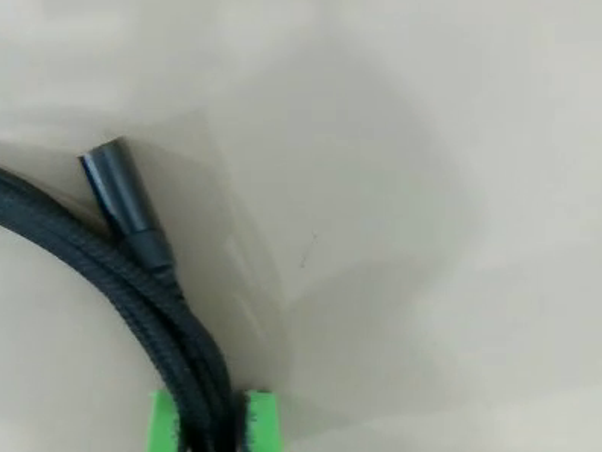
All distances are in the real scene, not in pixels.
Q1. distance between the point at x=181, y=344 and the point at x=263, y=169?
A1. 47mm

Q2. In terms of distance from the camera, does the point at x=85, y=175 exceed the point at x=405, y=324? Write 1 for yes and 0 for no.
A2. 0

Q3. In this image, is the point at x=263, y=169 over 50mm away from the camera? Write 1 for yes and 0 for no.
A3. 1

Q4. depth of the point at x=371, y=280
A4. 145mm

